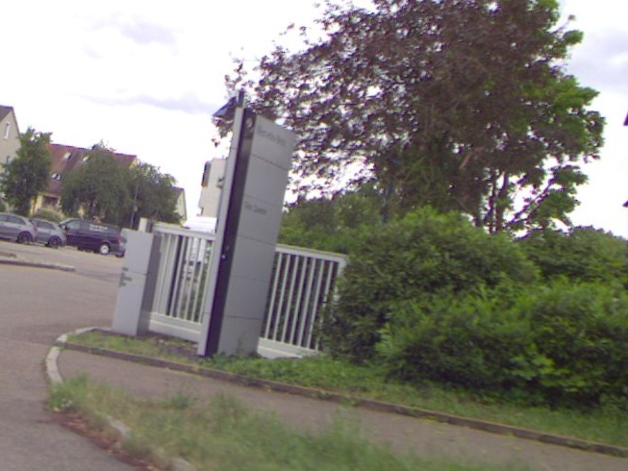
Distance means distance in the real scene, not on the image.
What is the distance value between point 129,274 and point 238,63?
363cm

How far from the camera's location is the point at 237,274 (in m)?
12.2

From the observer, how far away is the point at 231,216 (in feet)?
39.0

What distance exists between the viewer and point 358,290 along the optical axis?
12.1 meters

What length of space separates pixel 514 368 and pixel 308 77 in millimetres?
5830

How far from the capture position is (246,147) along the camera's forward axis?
1207 centimetres

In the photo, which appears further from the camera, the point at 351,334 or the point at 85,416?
the point at 351,334

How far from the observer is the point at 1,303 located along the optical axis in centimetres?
1699

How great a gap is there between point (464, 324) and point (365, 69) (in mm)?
4780

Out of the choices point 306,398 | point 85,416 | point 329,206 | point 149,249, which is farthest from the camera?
point 329,206

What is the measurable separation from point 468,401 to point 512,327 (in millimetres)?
913

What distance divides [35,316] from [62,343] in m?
4.32

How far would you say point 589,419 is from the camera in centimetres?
1112

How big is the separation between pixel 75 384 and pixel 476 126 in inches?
323

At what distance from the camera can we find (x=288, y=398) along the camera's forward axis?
1045cm

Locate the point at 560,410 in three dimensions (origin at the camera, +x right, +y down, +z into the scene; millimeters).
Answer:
(2560, 1840, 11156)

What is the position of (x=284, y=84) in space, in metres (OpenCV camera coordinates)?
(-0.49, -2.20, 14.68)

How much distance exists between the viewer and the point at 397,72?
12.9 meters

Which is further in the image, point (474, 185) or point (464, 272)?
point (474, 185)

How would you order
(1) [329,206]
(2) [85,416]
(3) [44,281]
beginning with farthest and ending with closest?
(3) [44,281] > (1) [329,206] > (2) [85,416]

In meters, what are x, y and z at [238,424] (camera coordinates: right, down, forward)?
(-0.60, 1.43, 7.50)

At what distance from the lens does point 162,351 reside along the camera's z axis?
12.4 metres
